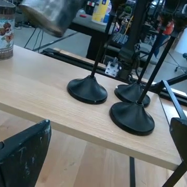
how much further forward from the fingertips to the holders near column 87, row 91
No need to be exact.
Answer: about 0.15 m
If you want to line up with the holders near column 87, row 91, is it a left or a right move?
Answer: left
